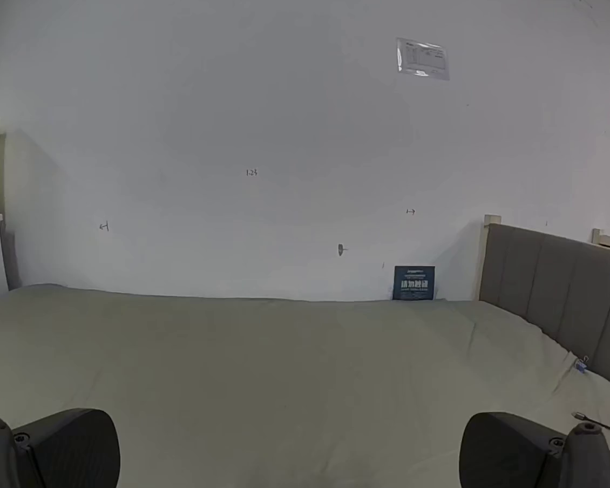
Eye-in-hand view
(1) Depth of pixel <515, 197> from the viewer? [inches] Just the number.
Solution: 44.7
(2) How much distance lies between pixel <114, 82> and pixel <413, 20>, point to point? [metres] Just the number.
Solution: 1.265
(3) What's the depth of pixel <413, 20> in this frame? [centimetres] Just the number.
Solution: 101.6
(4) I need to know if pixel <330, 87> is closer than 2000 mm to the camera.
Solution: Yes.
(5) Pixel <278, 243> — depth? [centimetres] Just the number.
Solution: 114.0
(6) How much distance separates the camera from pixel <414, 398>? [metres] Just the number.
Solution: 0.514
